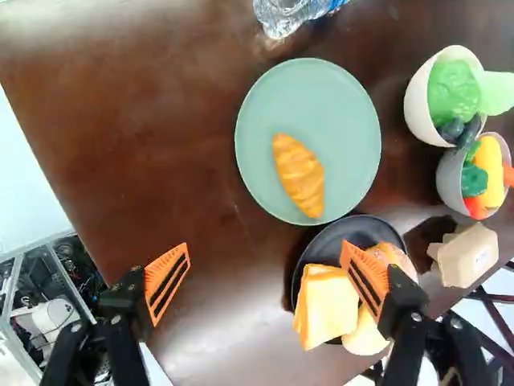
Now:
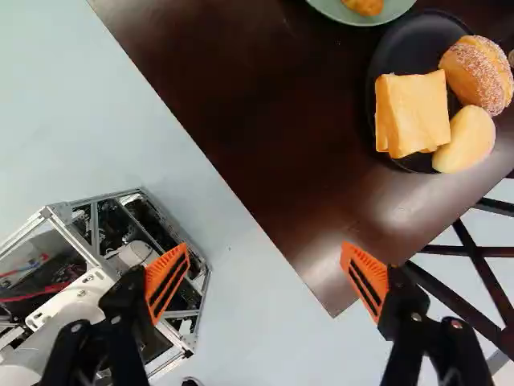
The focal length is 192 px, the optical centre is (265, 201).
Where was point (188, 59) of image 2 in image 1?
[132, 228]
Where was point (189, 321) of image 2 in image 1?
out of view
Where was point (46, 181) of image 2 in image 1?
out of view
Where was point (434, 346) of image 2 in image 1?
on the gripper
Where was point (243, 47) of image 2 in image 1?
[191, 224]
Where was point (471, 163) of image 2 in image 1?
[368, 351]
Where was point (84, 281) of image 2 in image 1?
out of view
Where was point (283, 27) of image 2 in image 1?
[233, 212]
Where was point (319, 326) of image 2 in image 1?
out of view
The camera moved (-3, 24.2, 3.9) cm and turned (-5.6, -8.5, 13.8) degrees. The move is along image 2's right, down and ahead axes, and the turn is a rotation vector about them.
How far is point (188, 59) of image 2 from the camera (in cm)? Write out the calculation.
Same point in image 1: (132, 228)
Lens distortion: small
With the camera's turn undone = (132, 228) rotated by (5.6, 8.5, -13.8) degrees = (179, 233)
Shift in y = 233 - 59 = 174 px
Pixels from centre = 233 - 201 = 32 px
Depth = (focal length * move down - pixels from centre * move ahead) / shift = (192 * 24.2 - 32 * 3.9) / 174 = (4646.4 - 124.8) / 174 = 4521.6 / 174 = 26.0 cm
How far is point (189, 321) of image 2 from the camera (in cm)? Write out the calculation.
Same point in image 1: out of view, so can't triangulate
Estimated depth: about 65.9 cm
